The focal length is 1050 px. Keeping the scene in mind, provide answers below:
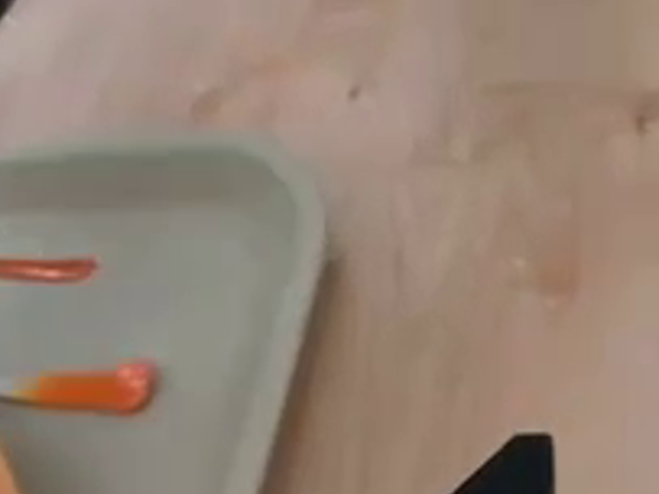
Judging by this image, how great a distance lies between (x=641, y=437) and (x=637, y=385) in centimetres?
1.9

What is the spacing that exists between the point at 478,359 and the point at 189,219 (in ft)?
0.49

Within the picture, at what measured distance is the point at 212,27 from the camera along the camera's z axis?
1.771 ft

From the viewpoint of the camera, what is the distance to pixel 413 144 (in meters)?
0.44

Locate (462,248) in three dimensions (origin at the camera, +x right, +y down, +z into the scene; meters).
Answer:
(0.051, 0.001, 0.398)

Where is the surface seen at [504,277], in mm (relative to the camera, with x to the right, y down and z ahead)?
(65, 11, 383)

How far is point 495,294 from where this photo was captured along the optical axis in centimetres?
37.9

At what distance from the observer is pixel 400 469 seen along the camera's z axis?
34.8 centimetres

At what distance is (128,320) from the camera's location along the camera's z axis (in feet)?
1.41

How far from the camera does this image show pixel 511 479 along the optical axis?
92 millimetres

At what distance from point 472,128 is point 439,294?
0.08 meters

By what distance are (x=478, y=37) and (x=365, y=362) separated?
17.0cm

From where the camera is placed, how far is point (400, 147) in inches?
17.46

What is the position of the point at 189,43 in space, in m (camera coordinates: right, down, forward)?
(-0.064, -0.097, 0.538)

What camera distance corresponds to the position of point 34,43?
0.58m

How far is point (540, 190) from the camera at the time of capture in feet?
1.32

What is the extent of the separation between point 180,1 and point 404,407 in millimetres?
285
